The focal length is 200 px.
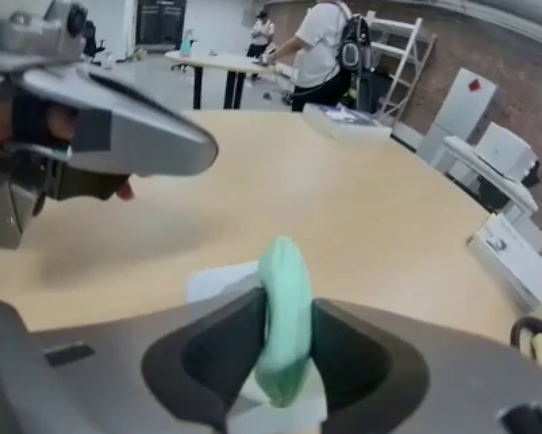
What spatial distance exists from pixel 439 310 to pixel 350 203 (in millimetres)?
205

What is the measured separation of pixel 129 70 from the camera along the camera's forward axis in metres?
3.805

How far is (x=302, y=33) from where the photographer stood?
101.4 centimetres

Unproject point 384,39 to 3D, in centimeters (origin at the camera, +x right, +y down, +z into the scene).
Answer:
(211.7, -332.5, 265.2)

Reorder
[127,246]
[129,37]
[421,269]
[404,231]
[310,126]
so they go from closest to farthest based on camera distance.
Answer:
[127,246]
[421,269]
[404,231]
[310,126]
[129,37]

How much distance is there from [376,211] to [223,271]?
259mm

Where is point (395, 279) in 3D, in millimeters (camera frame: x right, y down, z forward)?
(156, 83, 231)

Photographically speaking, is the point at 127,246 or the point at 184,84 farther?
the point at 184,84

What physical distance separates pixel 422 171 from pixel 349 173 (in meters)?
0.304

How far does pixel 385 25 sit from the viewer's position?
216.9cm

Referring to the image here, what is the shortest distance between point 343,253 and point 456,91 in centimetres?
308.5

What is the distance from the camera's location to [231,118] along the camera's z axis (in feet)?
1.553

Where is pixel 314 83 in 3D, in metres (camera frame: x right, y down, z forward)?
(0.293, -0.937, 1.226)

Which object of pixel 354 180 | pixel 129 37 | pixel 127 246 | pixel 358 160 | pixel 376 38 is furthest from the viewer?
pixel 129 37

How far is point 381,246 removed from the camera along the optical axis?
266 millimetres

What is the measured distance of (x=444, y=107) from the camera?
188.9cm

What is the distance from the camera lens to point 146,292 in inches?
6.93

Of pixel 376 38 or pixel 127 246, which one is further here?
pixel 376 38

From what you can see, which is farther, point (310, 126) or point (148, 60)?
point (148, 60)

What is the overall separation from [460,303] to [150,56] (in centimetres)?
902.4

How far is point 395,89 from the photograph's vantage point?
290.0 cm

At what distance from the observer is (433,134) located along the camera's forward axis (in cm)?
214.7

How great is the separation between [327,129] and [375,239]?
36.7 cm
